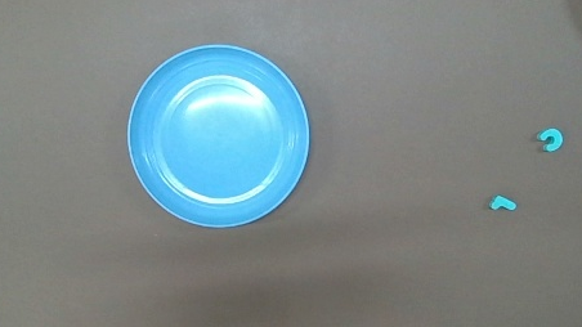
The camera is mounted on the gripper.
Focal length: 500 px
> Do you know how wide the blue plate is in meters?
0.200
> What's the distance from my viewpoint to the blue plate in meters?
0.560
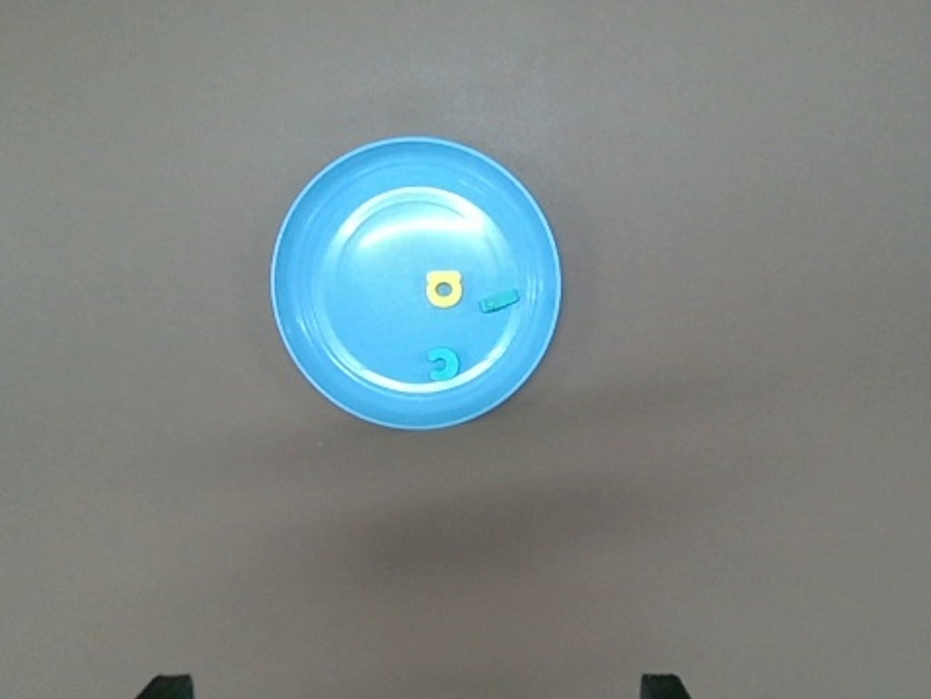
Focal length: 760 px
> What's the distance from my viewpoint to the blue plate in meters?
0.531
